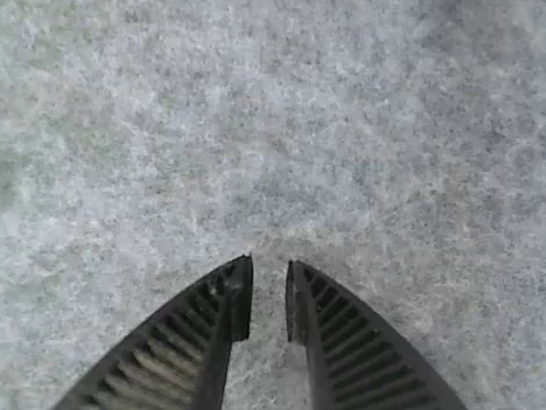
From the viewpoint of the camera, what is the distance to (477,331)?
14.0 centimetres

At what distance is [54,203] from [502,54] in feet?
0.418

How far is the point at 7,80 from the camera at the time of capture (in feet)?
0.461

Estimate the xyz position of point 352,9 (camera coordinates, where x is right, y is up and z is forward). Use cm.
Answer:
(2.2, 5.4, 14.4)

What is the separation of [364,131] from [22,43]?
0.093m

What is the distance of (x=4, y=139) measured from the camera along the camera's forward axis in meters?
0.139

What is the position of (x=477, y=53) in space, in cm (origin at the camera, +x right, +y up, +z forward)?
(5.8, 4.3, 14.4)

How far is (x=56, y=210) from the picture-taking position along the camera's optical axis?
139 mm

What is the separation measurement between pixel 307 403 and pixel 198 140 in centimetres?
7.4

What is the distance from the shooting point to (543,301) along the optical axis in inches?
5.54

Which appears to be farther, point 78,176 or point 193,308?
point 78,176

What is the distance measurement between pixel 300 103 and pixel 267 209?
30mm

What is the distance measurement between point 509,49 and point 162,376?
12.4 cm

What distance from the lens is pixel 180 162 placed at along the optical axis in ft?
0.460

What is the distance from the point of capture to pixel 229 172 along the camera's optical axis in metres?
0.140

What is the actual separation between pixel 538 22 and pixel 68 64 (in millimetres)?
130

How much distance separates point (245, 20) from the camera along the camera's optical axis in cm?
14.3

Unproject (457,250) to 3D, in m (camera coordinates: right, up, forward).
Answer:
(0.050, -0.012, 0.140)

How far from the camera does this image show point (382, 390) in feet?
0.294
